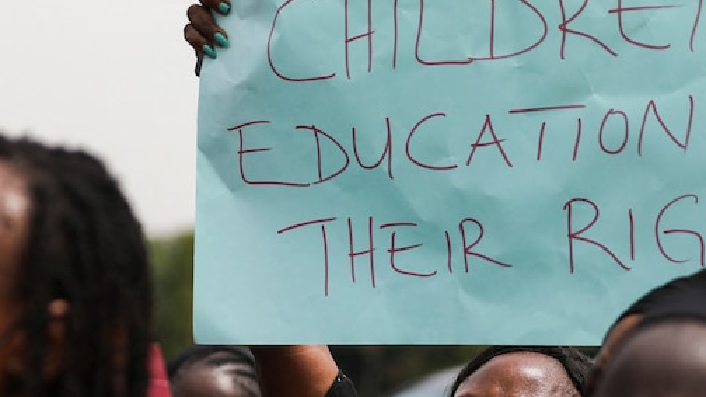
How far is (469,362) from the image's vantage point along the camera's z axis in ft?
12.8

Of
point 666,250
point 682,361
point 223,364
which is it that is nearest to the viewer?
point 682,361

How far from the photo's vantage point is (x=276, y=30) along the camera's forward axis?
3183mm

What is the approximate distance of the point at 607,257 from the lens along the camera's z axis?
303cm

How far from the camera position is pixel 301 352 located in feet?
10.7

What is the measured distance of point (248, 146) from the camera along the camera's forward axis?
316 cm

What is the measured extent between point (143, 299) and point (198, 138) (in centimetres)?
94

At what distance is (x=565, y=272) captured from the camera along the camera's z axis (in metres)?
3.04

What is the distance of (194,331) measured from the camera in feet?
10.2

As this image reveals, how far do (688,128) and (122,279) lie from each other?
4.12ft

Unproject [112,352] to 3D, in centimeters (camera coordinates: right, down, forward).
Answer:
(-33, 21, 221)

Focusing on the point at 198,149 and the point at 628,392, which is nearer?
the point at 628,392

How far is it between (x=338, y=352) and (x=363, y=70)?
9.52 meters

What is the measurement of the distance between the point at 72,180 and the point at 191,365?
266 centimetres

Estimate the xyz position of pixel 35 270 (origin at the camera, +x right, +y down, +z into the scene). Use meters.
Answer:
(-0.42, 0.09, 2.11)

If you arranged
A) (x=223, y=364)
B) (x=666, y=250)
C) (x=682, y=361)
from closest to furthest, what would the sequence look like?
(x=682, y=361)
(x=666, y=250)
(x=223, y=364)

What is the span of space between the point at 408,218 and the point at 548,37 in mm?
441

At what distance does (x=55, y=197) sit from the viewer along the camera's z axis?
218cm

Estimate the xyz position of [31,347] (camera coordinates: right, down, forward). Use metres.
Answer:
(-0.42, 0.19, 2.10)

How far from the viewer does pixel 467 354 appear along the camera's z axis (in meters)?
29.6

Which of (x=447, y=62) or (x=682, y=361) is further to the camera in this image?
(x=447, y=62)

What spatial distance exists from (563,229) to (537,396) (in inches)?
23.2
